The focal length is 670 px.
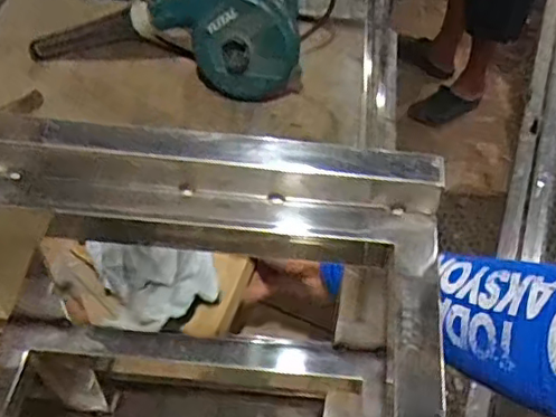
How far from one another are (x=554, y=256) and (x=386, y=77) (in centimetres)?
115.8

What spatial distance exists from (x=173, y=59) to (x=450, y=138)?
3.893ft

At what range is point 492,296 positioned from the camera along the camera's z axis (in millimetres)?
462

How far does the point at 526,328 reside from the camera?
1.445 ft

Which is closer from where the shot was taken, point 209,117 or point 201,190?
point 201,190

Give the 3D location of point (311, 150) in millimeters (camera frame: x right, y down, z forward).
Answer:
(19, -33, 383)

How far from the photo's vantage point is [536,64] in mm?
2353

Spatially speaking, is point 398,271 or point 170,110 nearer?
point 398,271

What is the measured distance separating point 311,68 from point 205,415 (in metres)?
0.553

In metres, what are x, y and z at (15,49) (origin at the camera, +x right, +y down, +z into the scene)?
(-0.358, -0.216, 0.968)

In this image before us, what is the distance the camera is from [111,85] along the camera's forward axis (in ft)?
3.197

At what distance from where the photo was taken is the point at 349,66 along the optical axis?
1033 mm

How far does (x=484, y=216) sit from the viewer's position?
6.267 ft

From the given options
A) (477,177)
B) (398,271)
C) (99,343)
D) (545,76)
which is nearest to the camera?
(398,271)

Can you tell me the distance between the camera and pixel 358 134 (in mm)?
1014

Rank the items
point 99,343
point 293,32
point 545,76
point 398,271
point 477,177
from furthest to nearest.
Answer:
1. point 545,76
2. point 477,177
3. point 293,32
4. point 99,343
5. point 398,271

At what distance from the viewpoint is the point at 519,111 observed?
222.6 centimetres

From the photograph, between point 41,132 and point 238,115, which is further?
point 238,115

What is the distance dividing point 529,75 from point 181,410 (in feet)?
6.704

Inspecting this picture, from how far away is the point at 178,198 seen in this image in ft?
1.284

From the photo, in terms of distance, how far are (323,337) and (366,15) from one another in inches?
23.25

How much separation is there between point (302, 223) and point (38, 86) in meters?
0.709

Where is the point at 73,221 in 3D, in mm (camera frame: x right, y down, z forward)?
(-115, 8, 392)
